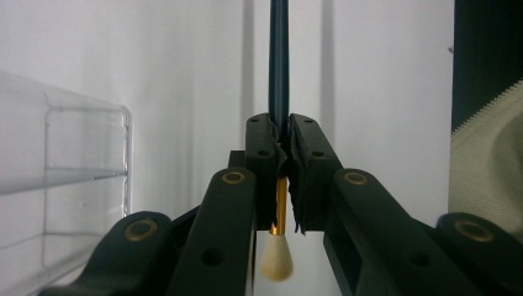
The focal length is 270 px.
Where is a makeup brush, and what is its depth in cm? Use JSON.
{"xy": [276, 259], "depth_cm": 10.6}
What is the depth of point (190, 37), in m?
0.167
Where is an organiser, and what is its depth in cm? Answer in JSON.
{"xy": [65, 130], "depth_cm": 17.3}
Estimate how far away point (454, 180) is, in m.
0.219
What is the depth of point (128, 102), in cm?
17.0
